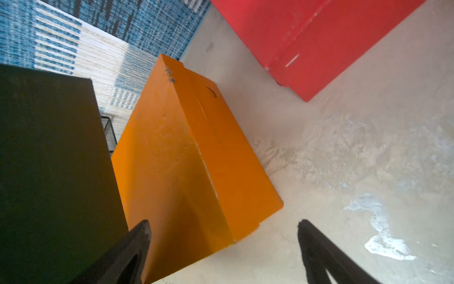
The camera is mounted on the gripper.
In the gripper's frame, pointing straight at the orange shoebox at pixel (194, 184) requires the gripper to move down.
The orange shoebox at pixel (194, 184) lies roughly 78mm from the fingertips.
